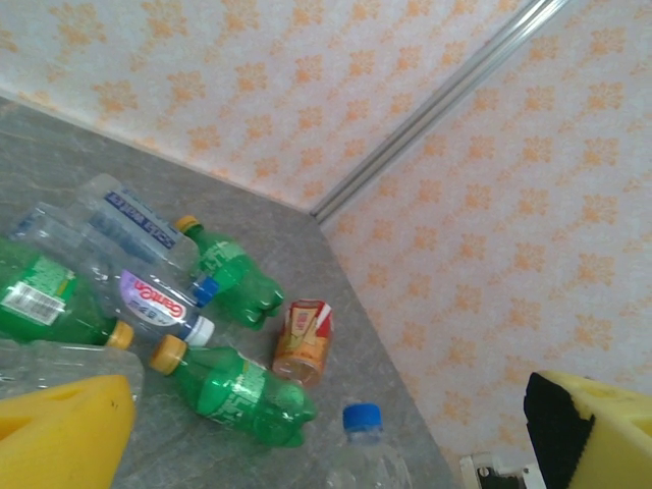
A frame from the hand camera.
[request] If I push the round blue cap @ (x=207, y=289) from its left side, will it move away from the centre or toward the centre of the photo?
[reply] Toward the centre.
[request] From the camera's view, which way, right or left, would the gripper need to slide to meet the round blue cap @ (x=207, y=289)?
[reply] Left.
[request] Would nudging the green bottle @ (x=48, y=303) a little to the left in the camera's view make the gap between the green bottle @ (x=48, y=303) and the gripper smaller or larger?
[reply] Larger.
